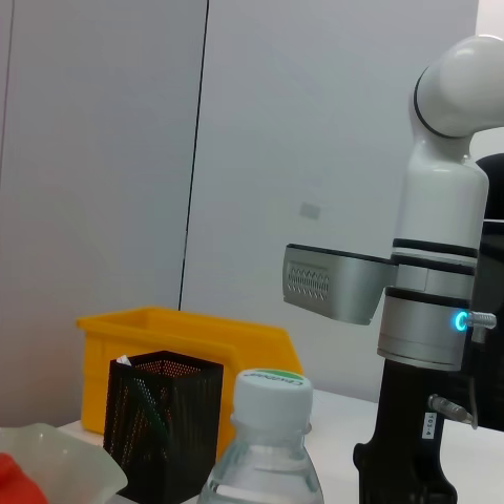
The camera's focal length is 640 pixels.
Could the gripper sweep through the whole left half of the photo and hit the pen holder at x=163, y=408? yes
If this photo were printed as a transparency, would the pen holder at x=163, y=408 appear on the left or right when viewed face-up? left
